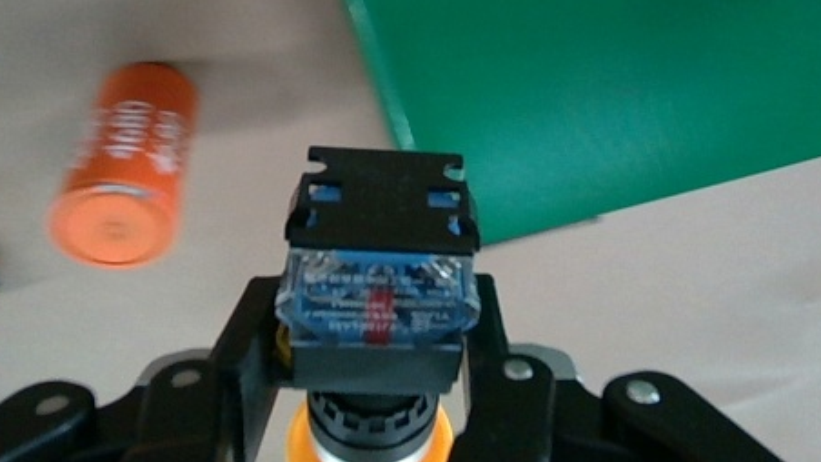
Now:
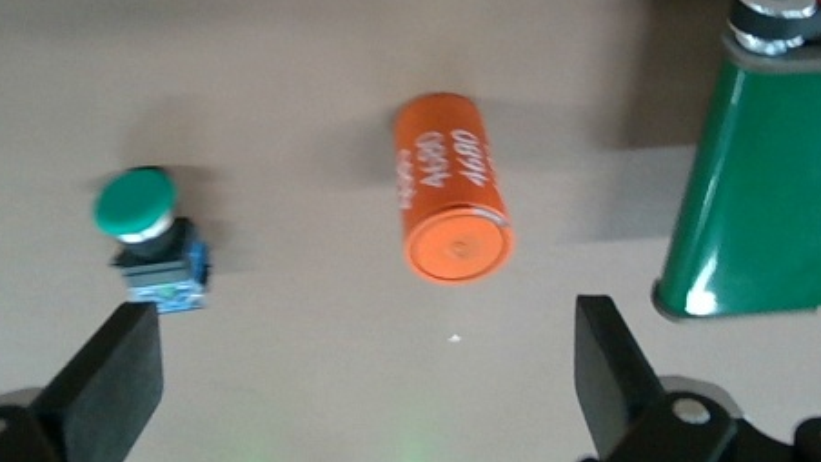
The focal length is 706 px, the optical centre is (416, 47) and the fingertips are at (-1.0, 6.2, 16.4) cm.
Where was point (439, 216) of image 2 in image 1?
[67, 199]
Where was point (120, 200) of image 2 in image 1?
out of view
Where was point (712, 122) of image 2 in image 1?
[358, 41]
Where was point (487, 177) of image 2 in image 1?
[143, 147]
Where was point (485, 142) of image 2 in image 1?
[173, 108]
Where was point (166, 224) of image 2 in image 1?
out of view
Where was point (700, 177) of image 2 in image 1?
[385, 109]
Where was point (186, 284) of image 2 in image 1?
out of view
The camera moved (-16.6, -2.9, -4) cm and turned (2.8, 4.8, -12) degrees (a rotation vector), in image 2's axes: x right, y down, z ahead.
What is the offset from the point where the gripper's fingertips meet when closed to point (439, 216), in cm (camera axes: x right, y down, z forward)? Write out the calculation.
Same point in image 1: (67, 199)
Lens distortion: small
Corrected for the turn = (67, 199) rotated by (-2.8, -4.8, 12) degrees = (-43, 156)
Parallax in x = -43 - 439 = -482 px
Pixels from centre = -43 - 416 = -459 px
Depth = (focal length * move right - pixels from centre * move ahead) / parallax = (706 * (-16.6) - (-459) * (-4)) / (-482) = (-11719.6 - 1836) / (-482) = -13555.6 / (-482) = 28.1 cm
Right of the camera = (x - centre x) * depth / focal length = (439 - 416) * 28.1 / 706 = 0.9 cm
Down from the camera = (y - centre y) * depth / focal length = (216 - 47) * 28.1 / 706 = 6.7 cm
Offset = (right, down, depth) - fingertips = (0.9, 6.7, 28.1) - (-1.0, 6.2, 16.4) = (1.9, 0.5, 11.7) cm
Between the fingers? no
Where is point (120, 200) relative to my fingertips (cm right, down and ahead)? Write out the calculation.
Same point in image 1: out of view, so can't triangulate
Estimated depth ≈ 33.5 cm
Right of the camera = (x - centre x) * depth / focal length = (120 - 416) * 33.5 / 706 = -14.0 cm
Down from the camera = (y - centre y) * depth / focal length = (200 - 47) * 33.5 / 706 = 7.3 cm
Offset = (right, down, depth) - fingertips = (-14.0, 7.3, 33.5) - (-1.0, 6.2, 16.4) = (-13.0, 1.1, 17.1) cm
Between the fingers? no
